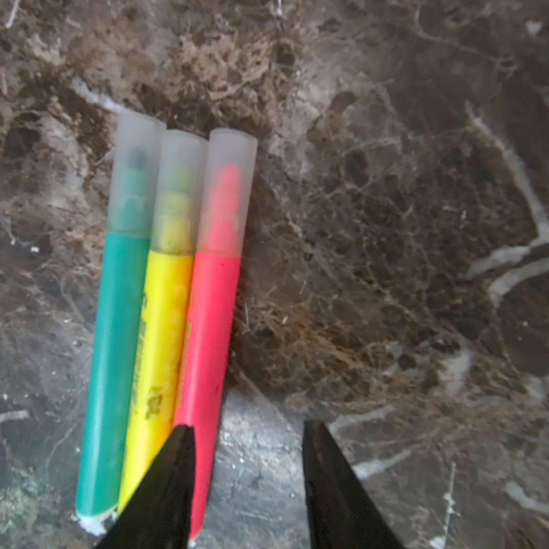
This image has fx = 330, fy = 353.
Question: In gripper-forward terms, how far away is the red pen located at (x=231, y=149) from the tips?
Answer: Close to 40 mm.

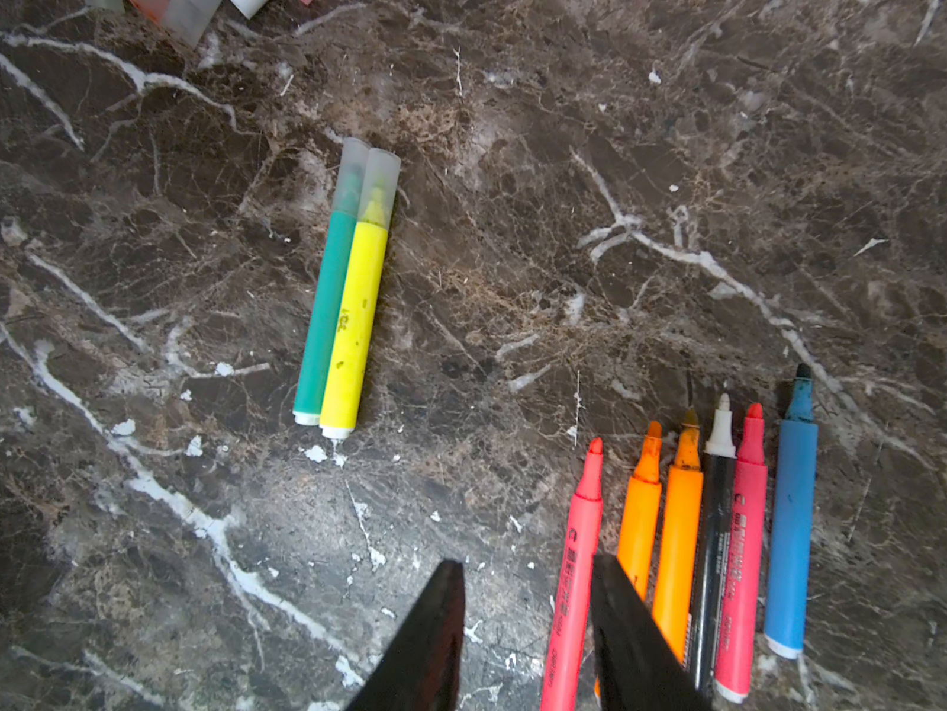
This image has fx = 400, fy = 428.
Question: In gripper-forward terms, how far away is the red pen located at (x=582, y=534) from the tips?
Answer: Close to 67 mm.

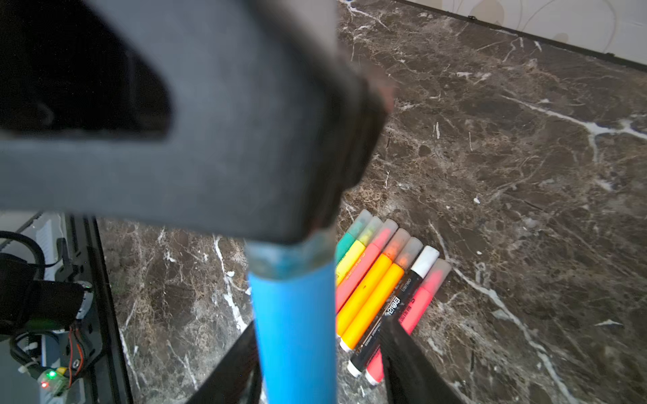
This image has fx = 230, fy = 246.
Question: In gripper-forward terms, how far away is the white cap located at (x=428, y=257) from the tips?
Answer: Close to 130 mm.

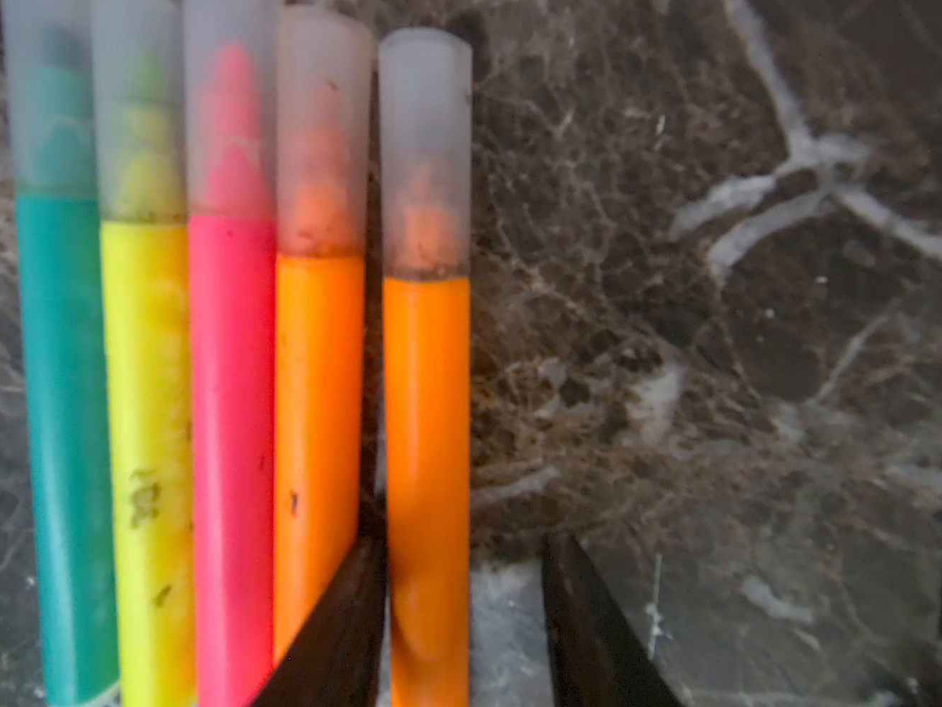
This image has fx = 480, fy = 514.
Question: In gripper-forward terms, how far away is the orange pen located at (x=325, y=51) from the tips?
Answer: Close to 20 mm.

